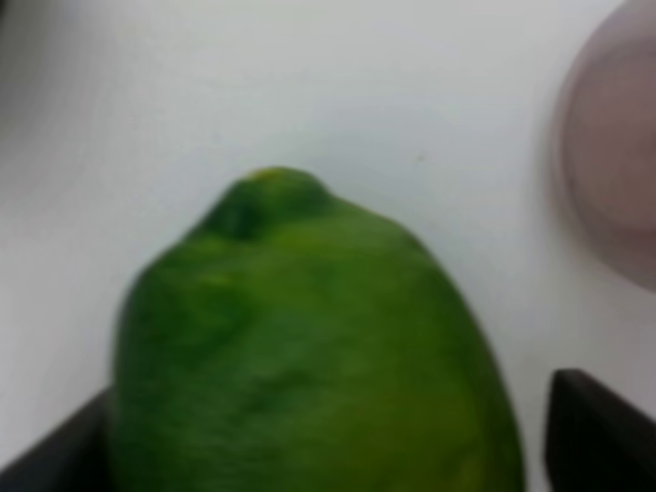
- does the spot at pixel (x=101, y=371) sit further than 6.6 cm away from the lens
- Yep.
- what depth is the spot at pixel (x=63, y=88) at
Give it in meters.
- Estimated at 0.128 m.
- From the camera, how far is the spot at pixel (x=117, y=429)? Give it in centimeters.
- Approximately 10.0 cm.
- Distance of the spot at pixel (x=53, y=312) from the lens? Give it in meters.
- Around 0.135 m.
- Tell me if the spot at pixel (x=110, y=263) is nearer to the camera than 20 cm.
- Yep.
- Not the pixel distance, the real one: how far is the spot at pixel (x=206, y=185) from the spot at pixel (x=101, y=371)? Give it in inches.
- About 1.9 in apart.
